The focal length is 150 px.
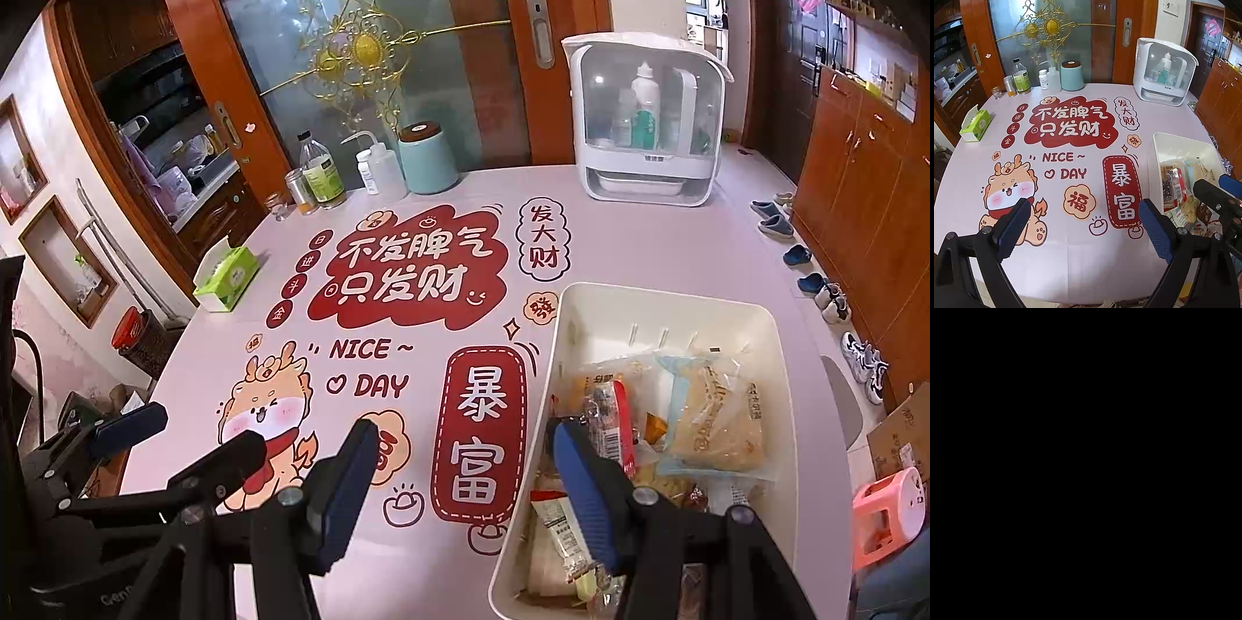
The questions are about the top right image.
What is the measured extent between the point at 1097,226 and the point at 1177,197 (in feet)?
0.684

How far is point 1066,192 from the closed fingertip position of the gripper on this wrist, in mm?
247

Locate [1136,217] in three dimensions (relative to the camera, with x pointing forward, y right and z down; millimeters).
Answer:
(323, 121, 155)

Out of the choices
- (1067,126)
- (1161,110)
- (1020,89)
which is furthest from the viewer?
(1020,89)

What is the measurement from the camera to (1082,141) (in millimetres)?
466

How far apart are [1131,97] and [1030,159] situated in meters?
0.520

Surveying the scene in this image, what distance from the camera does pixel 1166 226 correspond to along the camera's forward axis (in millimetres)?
72

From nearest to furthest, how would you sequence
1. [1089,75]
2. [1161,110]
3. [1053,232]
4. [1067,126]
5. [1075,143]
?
[1053,232] → [1075,143] → [1067,126] → [1161,110] → [1089,75]

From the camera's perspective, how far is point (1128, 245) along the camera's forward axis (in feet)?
0.923

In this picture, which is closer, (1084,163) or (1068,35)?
(1084,163)

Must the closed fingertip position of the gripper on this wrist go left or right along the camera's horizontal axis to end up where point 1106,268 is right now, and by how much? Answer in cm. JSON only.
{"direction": "right", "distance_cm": 5.0}

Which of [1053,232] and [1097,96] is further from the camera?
[1097,96]

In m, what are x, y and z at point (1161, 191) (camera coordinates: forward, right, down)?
(0.272, 0.155, 0.078)

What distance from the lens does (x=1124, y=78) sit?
707mm

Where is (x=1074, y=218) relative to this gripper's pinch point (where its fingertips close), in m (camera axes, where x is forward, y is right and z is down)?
(0.194, -0.027, 0.113)

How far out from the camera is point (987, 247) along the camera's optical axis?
2.05 inches

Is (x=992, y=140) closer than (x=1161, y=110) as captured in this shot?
Yes

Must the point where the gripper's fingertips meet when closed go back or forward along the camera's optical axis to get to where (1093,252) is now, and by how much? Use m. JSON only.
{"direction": "forward", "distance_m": 0.145}

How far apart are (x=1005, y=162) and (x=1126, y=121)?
0.451m

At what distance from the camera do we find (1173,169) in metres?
0.322

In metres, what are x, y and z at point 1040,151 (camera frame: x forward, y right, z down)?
(0.441, -0.150, -0.009)

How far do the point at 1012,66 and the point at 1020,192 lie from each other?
2.233 feet

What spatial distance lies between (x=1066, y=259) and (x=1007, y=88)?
77.1cm

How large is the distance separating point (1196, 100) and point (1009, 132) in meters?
3.074

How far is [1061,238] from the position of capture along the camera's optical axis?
292mm

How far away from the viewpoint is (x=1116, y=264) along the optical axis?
25.5 centimetres

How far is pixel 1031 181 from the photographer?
378 millimetres
